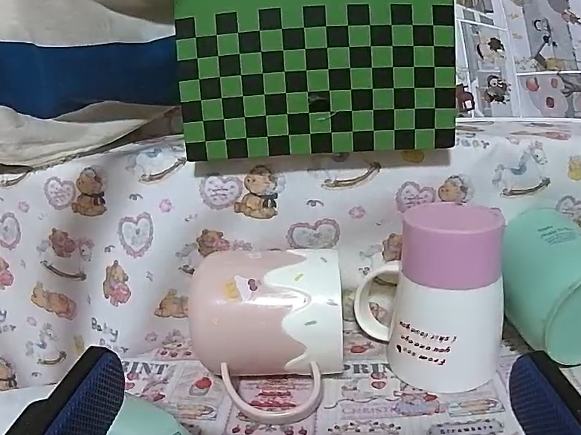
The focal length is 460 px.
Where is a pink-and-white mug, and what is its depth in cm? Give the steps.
Location: (268, 318)
Opposite edges: (191, 339), (341, 335)
Apparent span = √((341 − 191)² + (339 − 335)²) = 150 px
True span ≈ 9.1 cm
Depth = focal length × true span ÷ apparent span = 460 × 9.1 ÷ 150 = 27.9 cm
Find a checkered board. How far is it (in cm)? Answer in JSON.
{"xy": [316, 58], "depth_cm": 26.7}
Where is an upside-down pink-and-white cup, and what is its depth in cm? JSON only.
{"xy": [450, 303], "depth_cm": 25.8}
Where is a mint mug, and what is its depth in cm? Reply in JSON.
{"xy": [569, 296], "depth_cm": 24.9}
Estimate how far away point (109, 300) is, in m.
0.330
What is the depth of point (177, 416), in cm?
25.9
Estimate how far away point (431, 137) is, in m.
0.286
